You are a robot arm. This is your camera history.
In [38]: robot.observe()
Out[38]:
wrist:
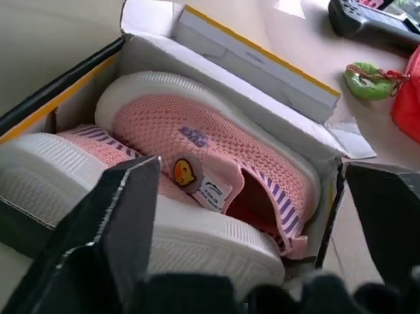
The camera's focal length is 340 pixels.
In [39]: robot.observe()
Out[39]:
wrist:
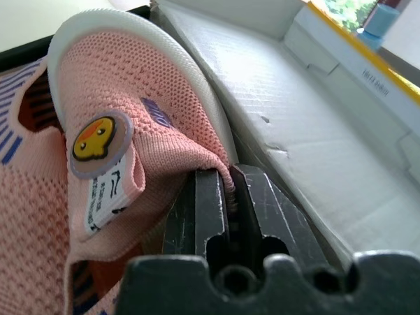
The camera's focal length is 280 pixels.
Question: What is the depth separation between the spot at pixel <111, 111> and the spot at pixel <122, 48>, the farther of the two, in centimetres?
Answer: 2.0 centimeters

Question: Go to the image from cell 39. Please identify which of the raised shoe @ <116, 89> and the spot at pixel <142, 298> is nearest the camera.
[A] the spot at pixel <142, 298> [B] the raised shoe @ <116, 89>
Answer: [A]

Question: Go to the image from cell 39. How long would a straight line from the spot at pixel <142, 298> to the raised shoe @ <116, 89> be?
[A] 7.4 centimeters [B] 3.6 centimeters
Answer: [A]

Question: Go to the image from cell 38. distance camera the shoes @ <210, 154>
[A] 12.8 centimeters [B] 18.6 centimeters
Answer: [B]

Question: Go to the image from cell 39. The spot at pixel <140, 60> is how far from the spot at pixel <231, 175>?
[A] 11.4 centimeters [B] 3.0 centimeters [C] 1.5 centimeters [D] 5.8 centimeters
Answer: [D]

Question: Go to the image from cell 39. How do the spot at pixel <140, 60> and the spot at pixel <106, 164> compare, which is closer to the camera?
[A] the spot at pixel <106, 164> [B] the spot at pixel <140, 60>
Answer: [A]

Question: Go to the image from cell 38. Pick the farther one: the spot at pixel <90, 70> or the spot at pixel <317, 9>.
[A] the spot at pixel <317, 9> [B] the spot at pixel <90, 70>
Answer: [A]

